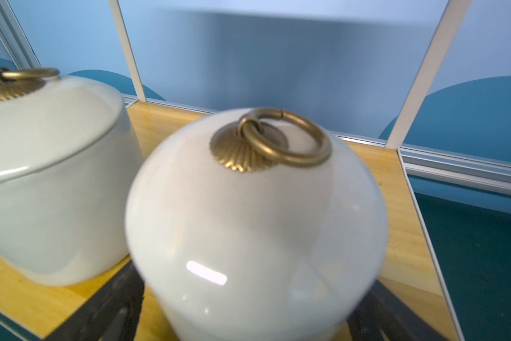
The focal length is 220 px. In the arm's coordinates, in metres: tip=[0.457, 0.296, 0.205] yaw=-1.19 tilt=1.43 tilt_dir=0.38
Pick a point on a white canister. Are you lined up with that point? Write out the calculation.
White canister: pixel (34, 152)
Going straight down, the gripper lands at: (238, 273)
Offset right in the image ≈ -0.079 m
Offset up in the image ≈ 0.019 m
Image right, in the arm's axes = (cos(yaw), sin(yaw)) = (cos(-1.19), sin(-1.19)) = (0.372, -0.928)
Image up, in the arm's axes = (-sin(yaw), cos(yaw)) = (0.928, 0.372)
Move = offset right × image right + offset up × image up = -0.079 × (0.372, -0.928) + 0.019 × (0.928, 0.372) = (-0.012, 0.080) m
Goal = tip + move = (0.457, 0.296) + (-0.012, 0.080) = (0.445, 0.376) m
Distance to move = √((-0.012)² + 0.080²) = 0.081 m
Lined up (within 0.02 m)? 0.081 ≥ 0.02, so no
